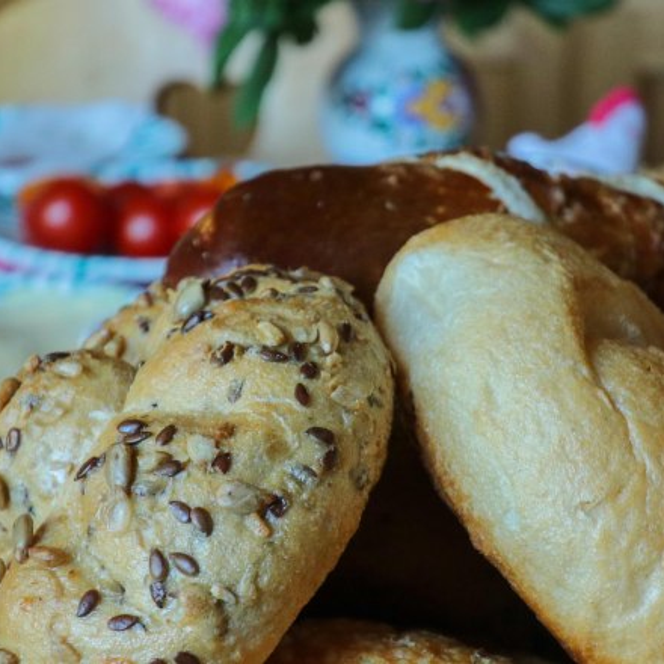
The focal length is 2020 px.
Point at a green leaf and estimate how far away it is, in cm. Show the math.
Location: (257, 82)
Edges: (240, 126), (276, 32)
Size in pixels = √((276 - 240)² + (126 - 32)²) = 101 px
Physical size ≈ 6.3 cm
Distance from the camera = focal length × physical size / size in pixels = 2020 × 6.3 / 101 = 126.0 cm
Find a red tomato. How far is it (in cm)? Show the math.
Location: (67, 216)
Edges: (24, 207), (109, 227)
Size in pixels = √((109 - 24)² + (227 - 207)²) = 87 px
Physical size ≈ 5.6 cm
Distance from the camera = focal length × physical size / size in pixels = 2020 × 5.6 / 87 = 130.0 cm
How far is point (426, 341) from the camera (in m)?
0.735
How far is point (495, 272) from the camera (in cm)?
73.8
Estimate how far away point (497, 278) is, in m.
0.737
